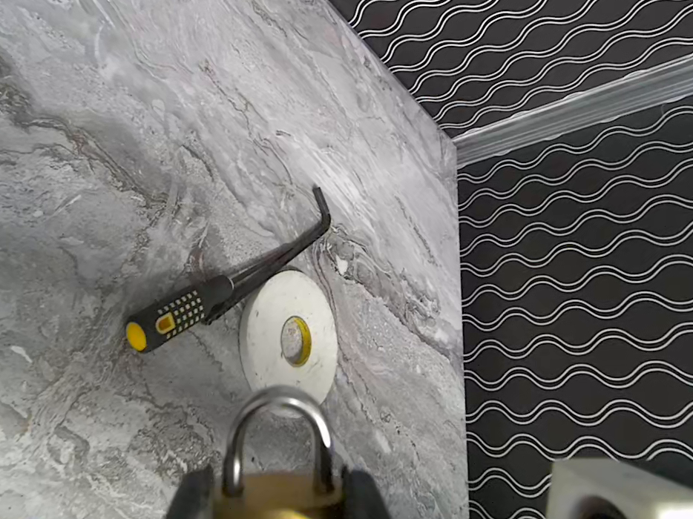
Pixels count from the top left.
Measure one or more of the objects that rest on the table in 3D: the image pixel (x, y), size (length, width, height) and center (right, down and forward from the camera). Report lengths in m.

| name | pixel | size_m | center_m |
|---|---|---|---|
| black yellow hex key | [207, 300] | [0.207, 0.045, 0.028] | [-0.090, 0.010, 0.395] |

